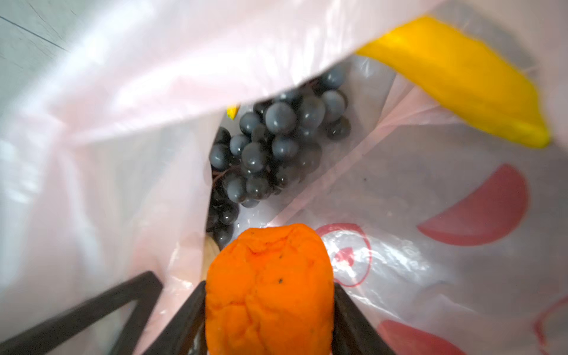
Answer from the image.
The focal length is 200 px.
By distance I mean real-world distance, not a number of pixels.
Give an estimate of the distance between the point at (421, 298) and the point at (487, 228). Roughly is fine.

Just about 0.06 meters.

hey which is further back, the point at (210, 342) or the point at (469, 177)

The point at (469, 177) lies farther out.

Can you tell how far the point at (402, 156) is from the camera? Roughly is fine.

The camera is 0.14 meters from the point at (402, 156).

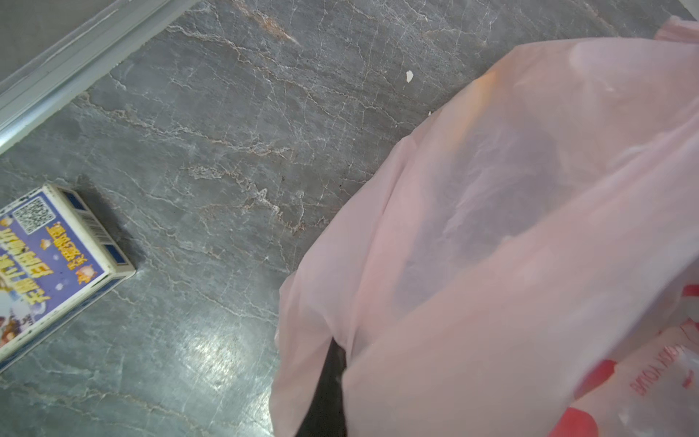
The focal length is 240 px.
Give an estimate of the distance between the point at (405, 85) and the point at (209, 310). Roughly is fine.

Just about 0.21 meters.

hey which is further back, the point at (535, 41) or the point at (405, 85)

The point at (535, 41) lies farther out.

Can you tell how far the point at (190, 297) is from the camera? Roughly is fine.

The camera is 0.15 meters from the point at (190, 297).

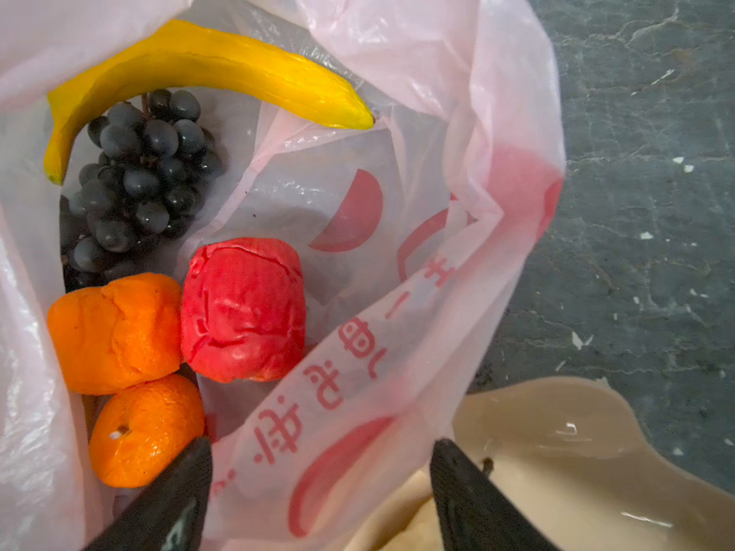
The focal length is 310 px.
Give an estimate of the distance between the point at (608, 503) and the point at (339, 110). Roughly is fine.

Just about 0.22 meters.

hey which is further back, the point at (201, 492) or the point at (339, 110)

The point at (339, 110) lies farther out.

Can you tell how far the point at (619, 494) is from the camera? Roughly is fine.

The camera is 0.15 meters from the point at (619, 494).

